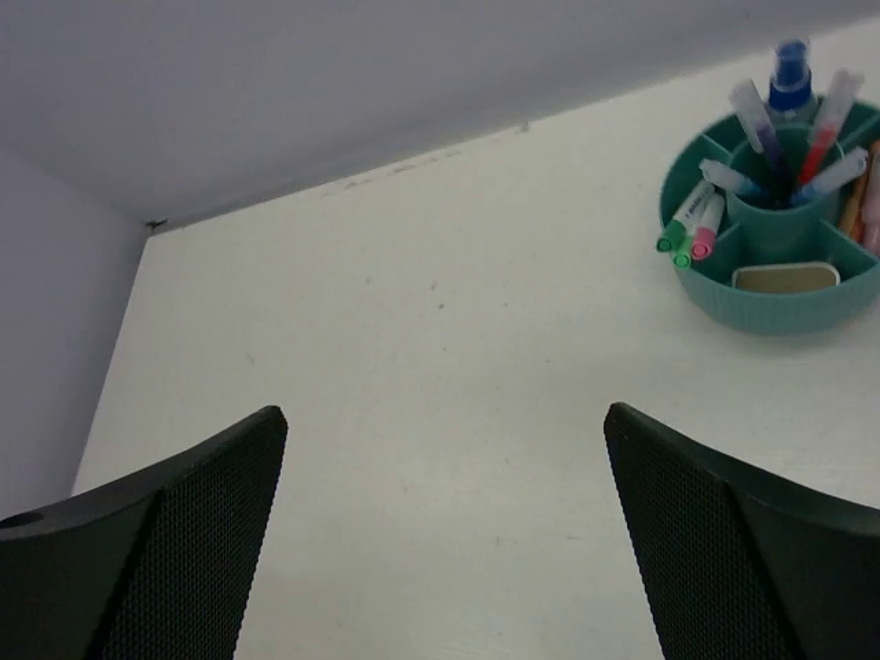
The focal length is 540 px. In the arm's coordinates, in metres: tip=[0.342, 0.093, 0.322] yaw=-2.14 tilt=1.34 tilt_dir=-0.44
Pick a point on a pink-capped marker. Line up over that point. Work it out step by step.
Pink-capped marker: pixel (710, 220)
Where the gripper would land: (646, 516)
Gap right in the image ≈ 0.083 m
Gap up in the image ≈ 0.175 m
Image right, in the arm's axes = (cos(yaw), sin(yaw)) = (cos(-2.14), sin(-2.14)) = (-0.539, -0.842)
Image up, in the arm's axes = (-sin(yaw), cos(yaw)) = (0.842, -0.539)
Move = gap right * image right + gap up * image up = 0.083 * (-0.539, -0.842) + 0.175 * (0.842, -0.539) = (0.103, -0.164) m
Goal = tip + move = (0.342, 0.093) + (0.103, -0.164) = (0.445, -0.071) m
Length of the move = sqrt(0.103^2 + (-0.164)^2) = 0.194 m
Lined up to begin with (within 0.02 m)? 0.194 >= 0.02, so no
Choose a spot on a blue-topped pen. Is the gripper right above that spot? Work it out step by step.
Blue-topped pen: pixel (747, 102)
Where the gripper would land: (646, 516)
Gap right in the image ≈ 0.115 m
Gap up in the image ≈ 0.212 m
Image right, in the arm's axes = (cos(yaw), sin(yaw)) = (cos(-2.14), sin(-2.14)) = (-0.539, -0.842)
Image up, in the arm's axes = (-sin(yaw), cos(yaw)) = (0.842, -0.539)
Move = gap right * image right + gap up * image up = 0.115 * (-0.539, -0.842) + 0.212 * (0.842, -0.539) = (0.117, -0.211) m
Goal = tip + move = (0.342, 0.093) + (0.117, -0.211) = (0.459, -0.118) m
Length of the move = sqrt(0.117^2 + (-0.211)^2) = 0.241 m
Lined up (within 0.02 m)? 0.241 >= 0.02, so no
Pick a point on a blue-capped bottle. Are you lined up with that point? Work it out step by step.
Blue-capped bottle: pixel (792, 103)
Where the gripper would land: (646, 516)
Gap right in the image ≈ 0.140 m
Gap up in the image ≈ 0.219 m
Image right, in the arm's axes = (cos(yaw), sin(yaw)) = (cos(-2.14), sin(-2.14)) = (-0.539, -0.842)
Image up, in the arm's axes = (-sin(yaw), cos(yaw)) = (0.842, -0.539)
Move = gap right * image right + gap up * image up = 0.140 * (-0.539, -0.842) + 0.219 * (0.842, -0.539) = (0.109, -0.236) m
Goal = tip + move = (0.342, 0.093) + (0.109, -0.236) = (0.451, -0.143) m
Length of the move = sqrt(0.109^2 + (-0.236)^2) = 0.260 m
Lined up (within 0.02 m)? 0.260 >= 0.02, so no
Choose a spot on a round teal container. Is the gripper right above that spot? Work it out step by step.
Round teal container: pixel (756, 234)
Where the gripper would land: (646, 516)
Gap right in the image ≈ 0.107 m
Gap up in the image ≈ 0.157 m
Image right, in the arm's axes = (cos(yaw), sin(yaw)) = (cos(-2.14), sin(-2.14)) = (-0.539, -0.842)
Image up, in the arm's axes = (-sin(yaw), cos(yaw)) = (0.842, -0.539)
Move = gap right * image right + gap up * image up = 0.107 * (-0.539, -0.842) + 0.157 * (0.842, -0.539) = (0.075, -0.175) m
Goal = tip + move = (0.342, 0.093) + (0.075, -0.175) = (0.417, -0.082) m
Length of the move = sqrt(0.075^2 + (-0.175)^2) = 0.190 m
Lined up (within 0.02 m)? 0.190 >= 0.02, so no
